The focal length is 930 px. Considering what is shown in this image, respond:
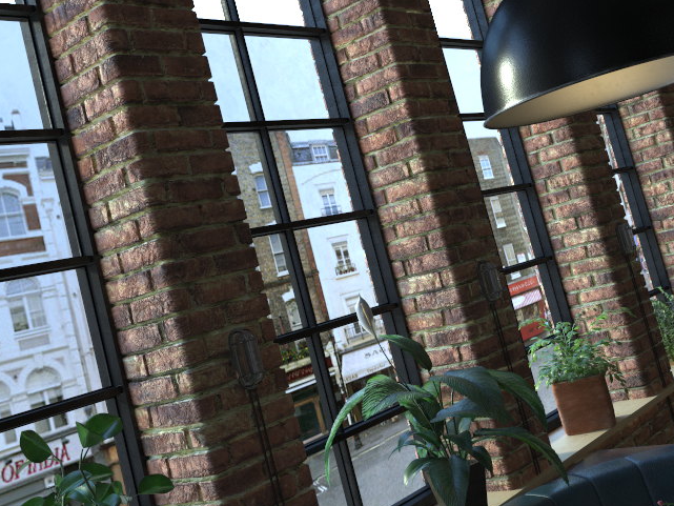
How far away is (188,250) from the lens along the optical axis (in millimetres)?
2285

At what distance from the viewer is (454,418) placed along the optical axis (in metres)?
2.92

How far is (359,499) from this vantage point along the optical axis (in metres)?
2.95

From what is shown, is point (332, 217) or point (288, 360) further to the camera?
point (332, 217)

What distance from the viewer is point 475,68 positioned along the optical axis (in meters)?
4.18

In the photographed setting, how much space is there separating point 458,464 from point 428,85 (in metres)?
1.33

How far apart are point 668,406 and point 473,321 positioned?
1.47 meters

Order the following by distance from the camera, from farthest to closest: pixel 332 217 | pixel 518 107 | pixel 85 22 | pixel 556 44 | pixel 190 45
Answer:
pixel 332 217 > pixel 190 45 > pixel 85 22 > pixel 518 107 > pixel 556 44

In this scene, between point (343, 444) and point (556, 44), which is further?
point (343, 444)

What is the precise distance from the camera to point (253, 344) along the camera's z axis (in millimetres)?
2306

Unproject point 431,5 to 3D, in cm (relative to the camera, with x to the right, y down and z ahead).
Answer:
(41, -108, 402)

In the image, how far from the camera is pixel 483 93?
6.35 feet

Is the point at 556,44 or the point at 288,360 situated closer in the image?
the point at 556,44

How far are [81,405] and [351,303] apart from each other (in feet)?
3.75

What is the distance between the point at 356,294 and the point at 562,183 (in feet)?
4.66

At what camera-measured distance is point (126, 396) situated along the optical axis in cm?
236

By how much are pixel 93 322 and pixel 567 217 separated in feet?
8.13

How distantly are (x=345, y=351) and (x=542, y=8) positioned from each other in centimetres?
159

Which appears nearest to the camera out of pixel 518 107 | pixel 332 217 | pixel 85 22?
pixel 518 107

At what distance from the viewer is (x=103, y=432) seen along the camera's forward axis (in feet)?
6.32

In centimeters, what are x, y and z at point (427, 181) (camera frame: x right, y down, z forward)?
(31, -25, 317)

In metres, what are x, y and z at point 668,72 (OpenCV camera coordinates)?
(0.75, -0.41, 2.10)

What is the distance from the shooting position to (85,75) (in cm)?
232
